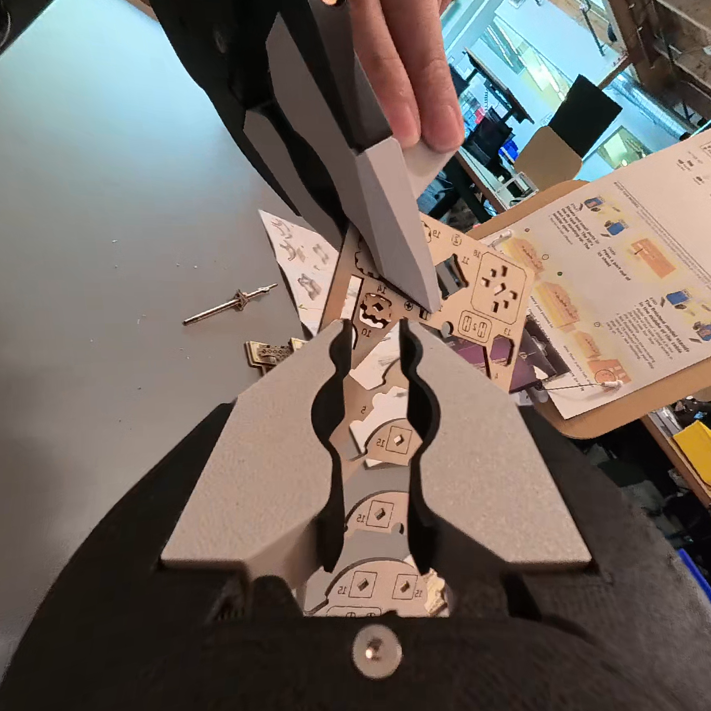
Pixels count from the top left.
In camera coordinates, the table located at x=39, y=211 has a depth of 12.5 in.
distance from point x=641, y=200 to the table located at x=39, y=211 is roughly 26.5 in
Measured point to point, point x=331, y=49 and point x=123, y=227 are 12.3 in apart.
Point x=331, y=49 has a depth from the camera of 4.4 in.
